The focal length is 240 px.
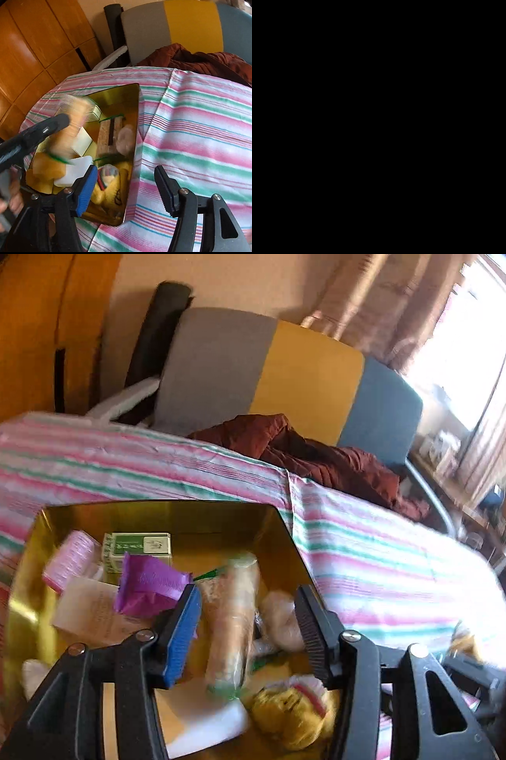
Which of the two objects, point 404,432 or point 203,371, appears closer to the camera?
point 203,371

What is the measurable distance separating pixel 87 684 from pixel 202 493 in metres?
0.310

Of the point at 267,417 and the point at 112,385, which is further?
the point at 112,385

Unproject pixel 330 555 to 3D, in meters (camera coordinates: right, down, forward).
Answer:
(0.112, 0.068, 0.327)

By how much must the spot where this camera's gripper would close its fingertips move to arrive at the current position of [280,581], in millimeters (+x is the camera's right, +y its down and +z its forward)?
(34, 38, 131)

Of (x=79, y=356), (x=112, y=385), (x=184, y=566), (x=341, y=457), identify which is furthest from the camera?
(x=112, y=385)

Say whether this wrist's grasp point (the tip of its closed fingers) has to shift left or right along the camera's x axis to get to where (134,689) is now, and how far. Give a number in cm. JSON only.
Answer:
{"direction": "left", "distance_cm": 2.8}

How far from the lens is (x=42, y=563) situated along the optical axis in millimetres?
173

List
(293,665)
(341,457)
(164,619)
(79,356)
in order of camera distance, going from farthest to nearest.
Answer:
1. (79,356)
2. (341,457)
3. (293,665)
4. (164,619)

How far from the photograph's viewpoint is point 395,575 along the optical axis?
0.341 metres

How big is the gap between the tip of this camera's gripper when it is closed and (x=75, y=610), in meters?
0.129

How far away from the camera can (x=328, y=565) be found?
0.312 metres

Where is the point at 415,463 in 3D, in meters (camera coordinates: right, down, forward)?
(0.900, -0.259, 1.096)

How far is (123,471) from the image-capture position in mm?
335

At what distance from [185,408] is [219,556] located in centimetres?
78.2

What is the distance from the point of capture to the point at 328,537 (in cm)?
35.5

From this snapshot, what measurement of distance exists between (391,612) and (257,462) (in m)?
0.352

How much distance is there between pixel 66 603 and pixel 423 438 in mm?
1685

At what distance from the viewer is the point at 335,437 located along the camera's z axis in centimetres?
91.4

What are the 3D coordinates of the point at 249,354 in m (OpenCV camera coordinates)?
(-0.009, -0.579, 0.776)

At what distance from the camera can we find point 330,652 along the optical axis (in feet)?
0.214

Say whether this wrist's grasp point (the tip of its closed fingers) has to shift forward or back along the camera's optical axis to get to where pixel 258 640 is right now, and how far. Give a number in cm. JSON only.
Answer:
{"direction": "forward", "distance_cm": 5.8}

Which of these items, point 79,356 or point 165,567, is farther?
point 79,356

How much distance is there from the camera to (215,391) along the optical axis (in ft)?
2.754

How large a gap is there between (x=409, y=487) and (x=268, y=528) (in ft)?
4.498

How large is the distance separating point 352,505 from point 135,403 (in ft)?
2.326

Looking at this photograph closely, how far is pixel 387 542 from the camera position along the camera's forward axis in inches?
15.88
